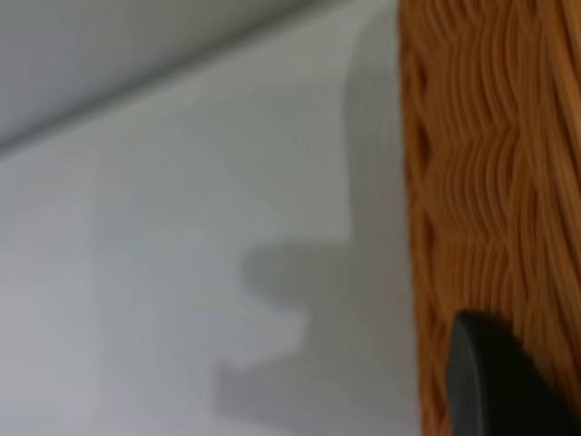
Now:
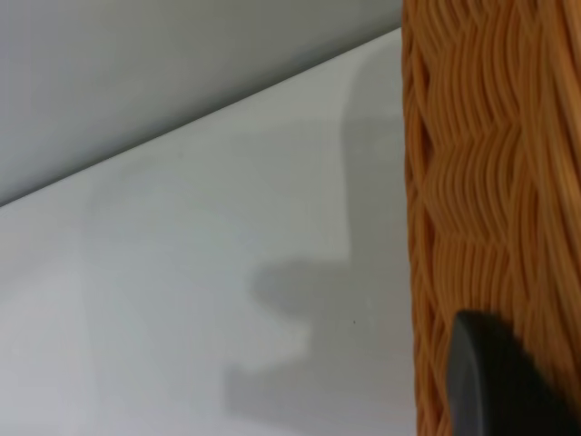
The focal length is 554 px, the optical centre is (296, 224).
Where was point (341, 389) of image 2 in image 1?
[316, 377]
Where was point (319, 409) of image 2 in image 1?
[291, 399]
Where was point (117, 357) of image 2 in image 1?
[68, 341]
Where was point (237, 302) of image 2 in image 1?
[202, 281]
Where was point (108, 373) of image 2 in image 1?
[58, 359]
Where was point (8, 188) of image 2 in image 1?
out of view
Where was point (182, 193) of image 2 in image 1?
[142, 160]
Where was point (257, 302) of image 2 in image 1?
[225, 282]
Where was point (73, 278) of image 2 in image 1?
[20, 252]
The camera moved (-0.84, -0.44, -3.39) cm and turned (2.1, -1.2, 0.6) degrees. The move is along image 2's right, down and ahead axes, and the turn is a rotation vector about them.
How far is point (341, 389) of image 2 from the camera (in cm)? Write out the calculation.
Same point in image 1: (316, 377)
Lens distortion: small
With the camera's turn undone = (316, 377) rotated by (-2.1, 1.2, -0.6) degrees = (330, 399)
Disparity in x = 330 - 341 = -11 px
Pixels from centre = 330 - 296 = 34 px
Depth = (focal length * move right - pixels from centre * move ahead) / disparity = (554 * (-0.84) - 34 * (-3.39)) / (-11) = (-465.36 - (-115.26)) / (-11) = -350.1 / (-11) = 31.8 cm
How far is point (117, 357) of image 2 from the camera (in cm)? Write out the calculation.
Same point in image 1: (68, 341)
Lens distortion: small
With the camera's turn undone = (68, 341) rotated by (-2.1, 1.2, -0.6) degrees = (81, 364)
Disparity in x = 81 - 117 = -36 px
Pixels from centre = 81 - 296 = -215 px
Depth = (focal length * move right - pixels from centre * move ahead) / disparity = (554 * (-0.84) - (-215) * (-3.39)) / (-36) = (-465.36 - 728.85) / (-36) = -1194.21 / (-36) = 33.2 cm
